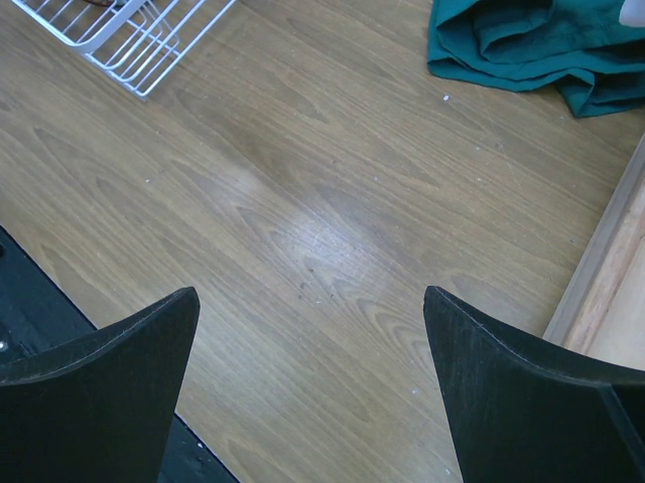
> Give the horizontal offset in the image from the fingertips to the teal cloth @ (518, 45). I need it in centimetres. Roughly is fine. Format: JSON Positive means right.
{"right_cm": 20}
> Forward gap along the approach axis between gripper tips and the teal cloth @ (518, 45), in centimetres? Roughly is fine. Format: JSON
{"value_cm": 32}
